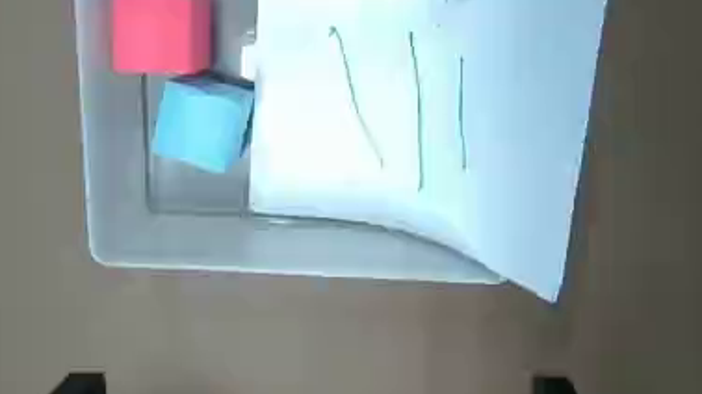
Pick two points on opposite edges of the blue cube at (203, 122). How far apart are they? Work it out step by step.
Actual size ≈ 7.9 cm
Opposite edges: (195, 168), (212, 75)
Size in the image = √((212 − 195)² + (168 − 75)²) = 95 px
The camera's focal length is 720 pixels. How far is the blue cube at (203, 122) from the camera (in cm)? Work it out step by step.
Distance from the camera = focal length × actual size ÷ size in the image = 720 × 7.9 ÷ 95 = 59.9 cm
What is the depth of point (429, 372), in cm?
66.8
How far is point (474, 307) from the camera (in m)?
0.651
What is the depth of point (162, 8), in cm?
54.2
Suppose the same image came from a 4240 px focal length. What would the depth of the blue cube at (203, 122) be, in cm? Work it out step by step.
Distance from the camera = focal length × actual size ÷ size in the image = 4240 × 7.9 ÷ 95 = 352.6 cm
